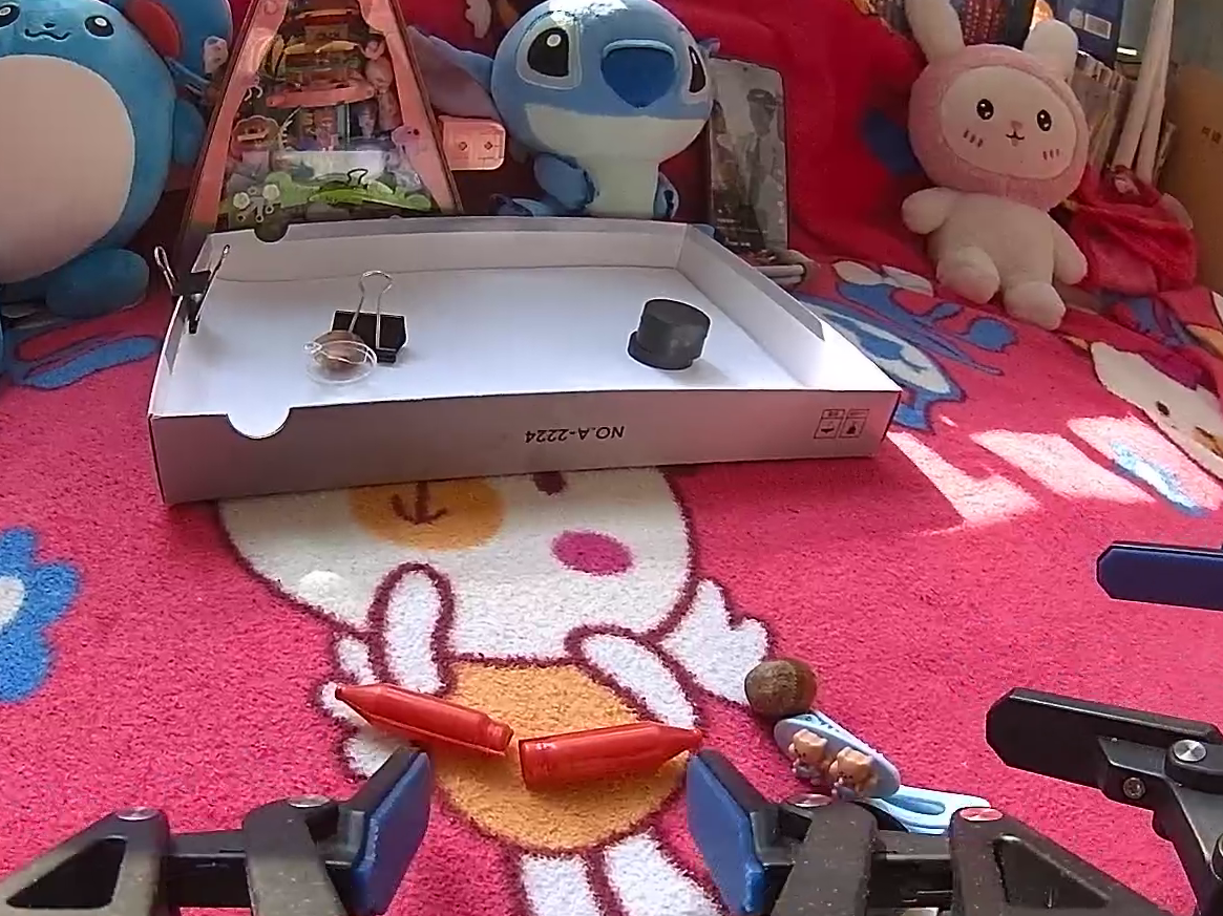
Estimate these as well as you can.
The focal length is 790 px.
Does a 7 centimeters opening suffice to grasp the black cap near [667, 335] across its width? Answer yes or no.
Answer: Yes
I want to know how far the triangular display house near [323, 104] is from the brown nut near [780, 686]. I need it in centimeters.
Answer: About 39.9 centimeters
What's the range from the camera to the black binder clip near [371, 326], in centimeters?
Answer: About 33.8 centimeters
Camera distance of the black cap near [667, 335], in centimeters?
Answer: About 35.7 centimeters
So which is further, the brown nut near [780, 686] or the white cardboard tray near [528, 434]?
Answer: The white cardboard tray
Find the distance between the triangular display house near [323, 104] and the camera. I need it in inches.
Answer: About 14.9 inches
